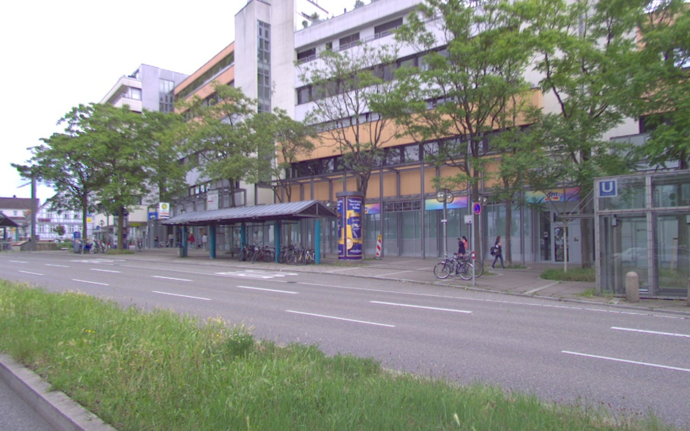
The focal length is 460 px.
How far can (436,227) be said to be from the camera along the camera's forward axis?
107 feet

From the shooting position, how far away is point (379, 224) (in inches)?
1286

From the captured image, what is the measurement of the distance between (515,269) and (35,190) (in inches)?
1904

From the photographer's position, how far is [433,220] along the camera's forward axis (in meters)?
33.0

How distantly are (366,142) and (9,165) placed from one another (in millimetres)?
31889

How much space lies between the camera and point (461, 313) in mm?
10756

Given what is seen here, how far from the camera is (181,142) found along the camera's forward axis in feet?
122

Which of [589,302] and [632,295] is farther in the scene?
[632,295]

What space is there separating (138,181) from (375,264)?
73.1 ft

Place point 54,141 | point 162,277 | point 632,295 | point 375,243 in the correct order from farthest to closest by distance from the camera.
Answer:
point 54,141, point 375,243, point 162,277, point 632,295

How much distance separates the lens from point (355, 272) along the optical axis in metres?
23.1

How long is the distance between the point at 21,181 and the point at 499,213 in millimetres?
42385

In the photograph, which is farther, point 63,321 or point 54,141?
point 54,141

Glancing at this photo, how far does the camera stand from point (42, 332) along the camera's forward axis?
6.26 m

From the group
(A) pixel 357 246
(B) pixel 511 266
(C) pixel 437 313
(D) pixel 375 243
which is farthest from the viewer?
(D) pixel 375 243

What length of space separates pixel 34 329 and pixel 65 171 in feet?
130

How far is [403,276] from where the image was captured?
20.8m

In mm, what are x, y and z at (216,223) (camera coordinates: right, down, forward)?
(-9641, 643, 35639)

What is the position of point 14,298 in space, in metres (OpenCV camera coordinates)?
(-6.31, 1.56, 9.26)

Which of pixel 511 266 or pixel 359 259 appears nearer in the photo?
pixel 511 266

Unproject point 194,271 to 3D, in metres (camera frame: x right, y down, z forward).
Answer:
(-8.41, 3.06, 26.57)

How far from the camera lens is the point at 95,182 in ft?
140

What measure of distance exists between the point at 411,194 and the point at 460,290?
18.4 m
